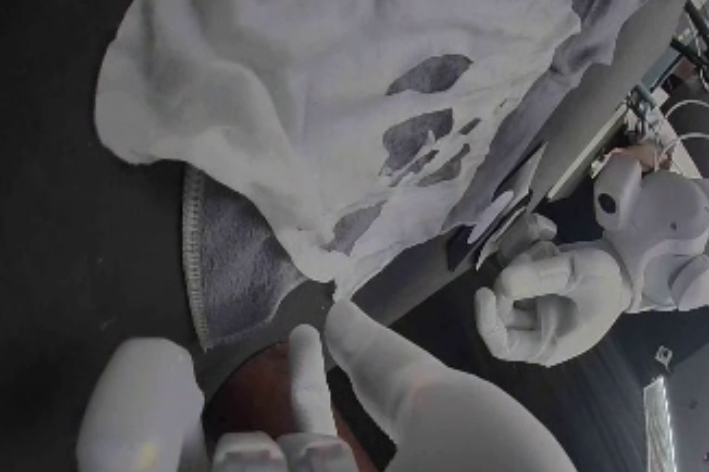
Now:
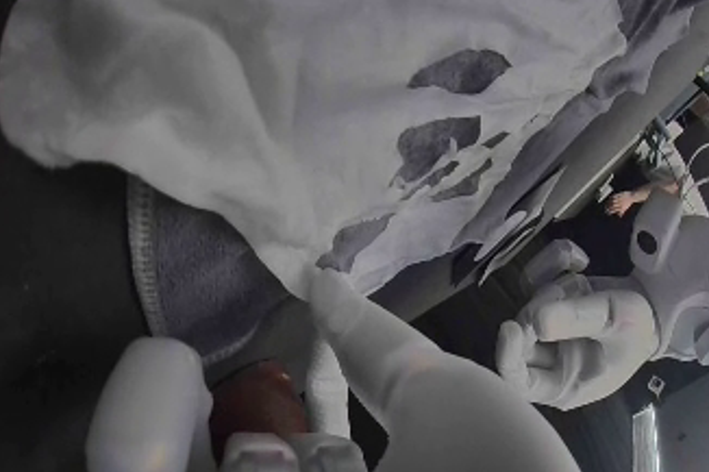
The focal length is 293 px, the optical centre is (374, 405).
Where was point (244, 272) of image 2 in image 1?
[267, 255]
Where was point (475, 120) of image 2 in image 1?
[447, 112]
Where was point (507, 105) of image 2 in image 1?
[476, 95]
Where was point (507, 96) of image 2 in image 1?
[474, 88]
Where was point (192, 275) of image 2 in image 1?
[227, 256]
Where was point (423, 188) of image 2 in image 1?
[408, 175]
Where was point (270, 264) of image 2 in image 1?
[288, 247]
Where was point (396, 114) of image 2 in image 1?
[380, 116]
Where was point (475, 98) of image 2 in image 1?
[445, 94]
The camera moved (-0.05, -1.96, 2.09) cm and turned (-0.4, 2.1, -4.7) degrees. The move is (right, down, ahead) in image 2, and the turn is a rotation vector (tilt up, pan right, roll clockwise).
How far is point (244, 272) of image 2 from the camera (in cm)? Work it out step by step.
Same point in image 1: (267, 255)
Lens distortion: too large to triangulate
Depth ≈ 9.5 cm
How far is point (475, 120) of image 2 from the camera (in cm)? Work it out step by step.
Same point in image 1: (447, 112)
Lens distortion: too large to triangulate
Depth ≈ 10.6 cm
